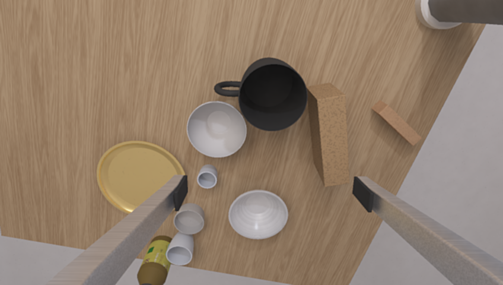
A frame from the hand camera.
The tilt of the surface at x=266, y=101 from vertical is 90°.
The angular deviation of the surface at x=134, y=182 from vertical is 90°.
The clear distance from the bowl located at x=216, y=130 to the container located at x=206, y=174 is 4 centimeters.
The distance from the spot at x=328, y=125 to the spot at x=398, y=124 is 15 centimeters.
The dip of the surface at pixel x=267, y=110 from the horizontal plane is 84°.
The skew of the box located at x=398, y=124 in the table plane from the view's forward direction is 48°.
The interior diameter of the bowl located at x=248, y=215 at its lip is 11 centimeters.
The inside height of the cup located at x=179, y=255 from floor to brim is 5 centimeters.
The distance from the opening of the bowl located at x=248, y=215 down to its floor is 4 centimeters.
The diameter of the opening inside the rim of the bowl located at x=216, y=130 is 10 centimeters.
